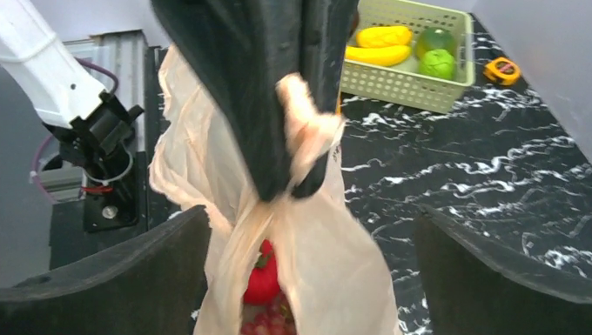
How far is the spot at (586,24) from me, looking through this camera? Approximately 59.6 cm
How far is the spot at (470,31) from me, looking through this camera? Approximately 67.2 cm
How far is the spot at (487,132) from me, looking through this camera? Approximately 65.2 cm
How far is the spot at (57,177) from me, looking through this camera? Approximately 56.9 cm
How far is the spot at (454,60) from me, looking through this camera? Approximately 66.4 cm
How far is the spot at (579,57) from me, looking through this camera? Approximately 61.7 cm
